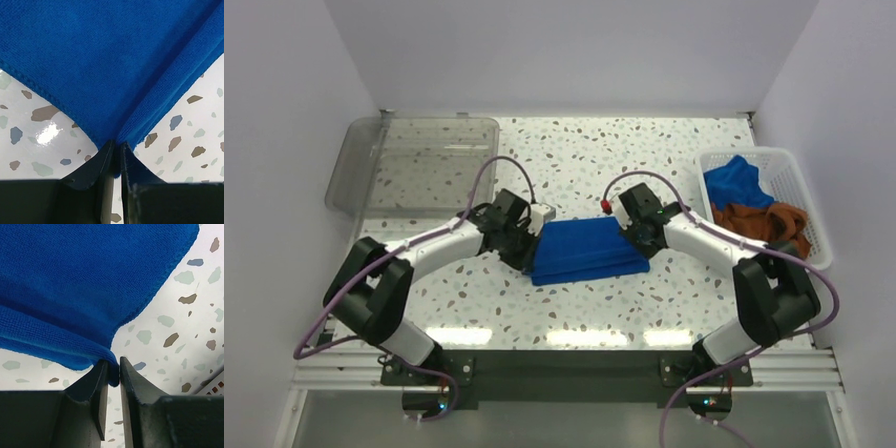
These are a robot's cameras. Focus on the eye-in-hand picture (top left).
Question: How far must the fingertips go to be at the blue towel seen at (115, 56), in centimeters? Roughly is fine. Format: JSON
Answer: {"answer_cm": 7}

